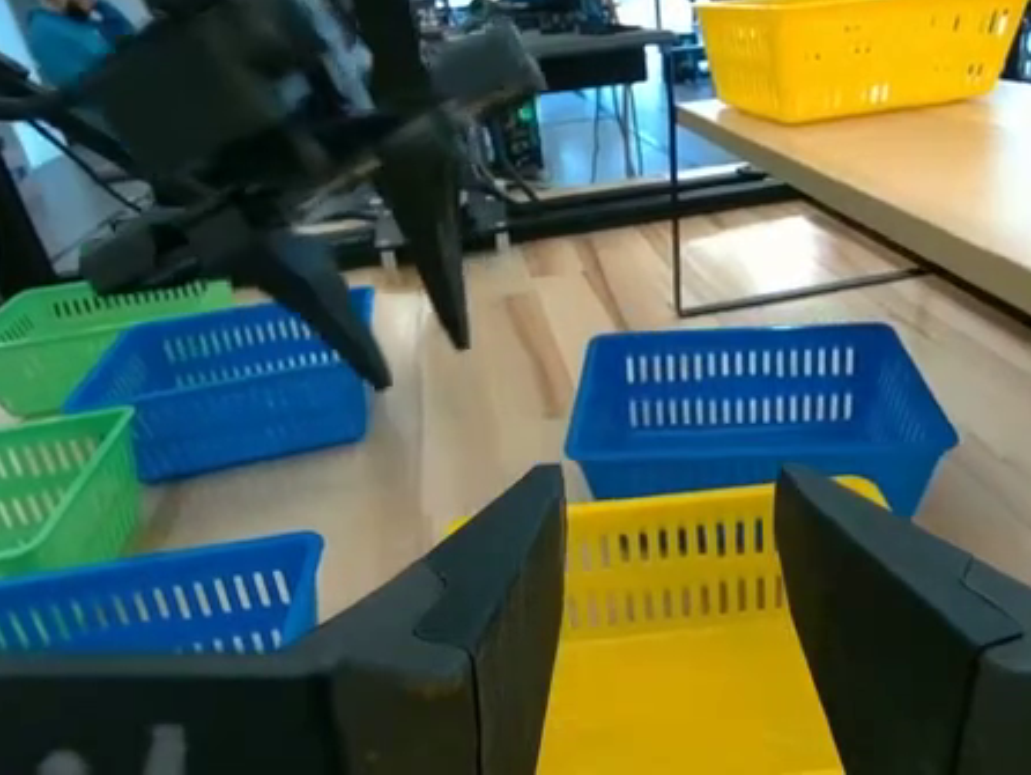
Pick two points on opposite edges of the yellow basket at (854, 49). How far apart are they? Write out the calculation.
Physical span ~ 15.9 cm
Edge pixels: (713, 66), (1014, 33)
Apparent span = sqrt((1014 - 713)**2 + (66 - 33)**2) = 303 px
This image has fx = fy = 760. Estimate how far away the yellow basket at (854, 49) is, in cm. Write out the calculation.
Distance = focal length * physical span / apparent span = 760 * 15.9 / 303 = 39.9 cm
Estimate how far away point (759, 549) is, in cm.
27.3
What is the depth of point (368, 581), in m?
0.326
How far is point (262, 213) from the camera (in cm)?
27.3
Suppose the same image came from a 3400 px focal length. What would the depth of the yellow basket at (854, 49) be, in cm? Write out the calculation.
Distance = focal length * physical span / apparent span = 3400 * 15.9 / 303 = 178.4 cm
